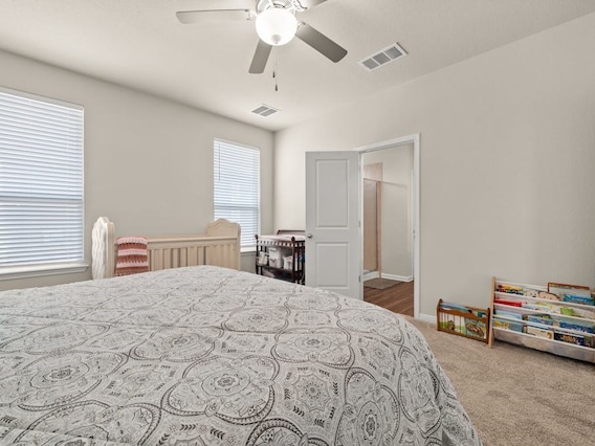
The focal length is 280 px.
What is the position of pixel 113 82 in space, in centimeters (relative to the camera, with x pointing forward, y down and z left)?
(289, -152, 200)

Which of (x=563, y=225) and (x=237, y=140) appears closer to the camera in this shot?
(x=563, y=225)

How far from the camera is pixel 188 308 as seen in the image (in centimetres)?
108

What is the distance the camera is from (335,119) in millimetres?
3837

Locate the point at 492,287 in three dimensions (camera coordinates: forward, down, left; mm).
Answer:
(2469, 551, -1661)

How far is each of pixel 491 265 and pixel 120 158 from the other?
3.89m

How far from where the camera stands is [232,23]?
81.7 inches

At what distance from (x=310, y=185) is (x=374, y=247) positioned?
91.2 inches

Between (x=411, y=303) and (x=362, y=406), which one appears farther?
(x=411, y=303)

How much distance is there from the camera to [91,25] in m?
2.03

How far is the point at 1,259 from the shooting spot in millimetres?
2283

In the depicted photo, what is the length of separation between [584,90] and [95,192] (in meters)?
4.37

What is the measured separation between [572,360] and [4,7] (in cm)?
478

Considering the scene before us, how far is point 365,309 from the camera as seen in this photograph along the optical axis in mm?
1097

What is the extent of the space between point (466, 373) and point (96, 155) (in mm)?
3800

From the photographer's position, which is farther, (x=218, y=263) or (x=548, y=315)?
(x=218, y=263)

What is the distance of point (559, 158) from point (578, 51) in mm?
805

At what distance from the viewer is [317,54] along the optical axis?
2.52 meters

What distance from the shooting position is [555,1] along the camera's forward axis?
6.68 ft

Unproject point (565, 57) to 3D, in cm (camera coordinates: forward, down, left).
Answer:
(229, -130, -209)

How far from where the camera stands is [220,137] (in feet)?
12.8

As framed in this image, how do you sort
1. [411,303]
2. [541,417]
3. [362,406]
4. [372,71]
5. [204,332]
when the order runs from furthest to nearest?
1. [411,303]
2. [372,71]
3. [541,417]
4. [204,332]
5. [362,406]

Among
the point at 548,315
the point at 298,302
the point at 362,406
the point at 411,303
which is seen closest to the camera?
the point at 362,406
